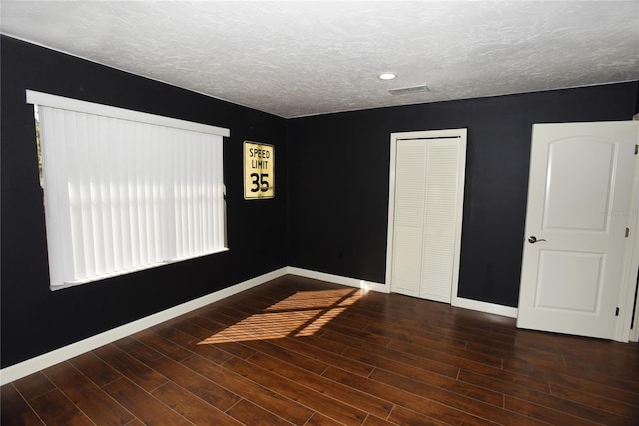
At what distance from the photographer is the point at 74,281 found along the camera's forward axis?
272 centimetres

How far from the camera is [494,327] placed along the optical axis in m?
3.41

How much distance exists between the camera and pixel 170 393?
2.30 meters

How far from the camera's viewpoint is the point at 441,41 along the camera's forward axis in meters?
2.23

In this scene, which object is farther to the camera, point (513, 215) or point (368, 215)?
point (368, 215)

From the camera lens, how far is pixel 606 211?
10.1 ft

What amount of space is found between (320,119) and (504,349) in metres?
3.66

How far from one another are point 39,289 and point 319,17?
288 cm

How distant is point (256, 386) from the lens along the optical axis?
2396mm

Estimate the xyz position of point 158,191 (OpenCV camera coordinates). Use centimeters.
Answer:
(-167, -23, 331)

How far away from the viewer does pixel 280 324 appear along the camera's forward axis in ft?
11.2

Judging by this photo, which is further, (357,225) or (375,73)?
(357,225)

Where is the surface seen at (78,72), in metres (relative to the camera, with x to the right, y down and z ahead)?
(-1.98, -1.16, 2.63)

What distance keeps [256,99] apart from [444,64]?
2191 millimetres

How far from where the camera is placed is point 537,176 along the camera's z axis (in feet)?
10.8

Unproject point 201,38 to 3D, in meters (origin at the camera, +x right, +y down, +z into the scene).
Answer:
(-0.82, -1.21, 2.21)

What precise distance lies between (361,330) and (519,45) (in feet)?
9.18

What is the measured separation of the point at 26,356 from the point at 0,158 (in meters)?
1.50

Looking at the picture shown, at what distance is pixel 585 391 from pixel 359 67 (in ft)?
10.0

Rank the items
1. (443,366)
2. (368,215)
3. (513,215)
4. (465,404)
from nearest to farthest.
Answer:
(465,404), (443,366), (513,215), (368,215)

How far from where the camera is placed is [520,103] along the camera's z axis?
3.52 meters

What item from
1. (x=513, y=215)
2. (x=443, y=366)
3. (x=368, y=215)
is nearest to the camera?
(x=443, y=366)

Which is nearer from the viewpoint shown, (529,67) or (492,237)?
(529,67)
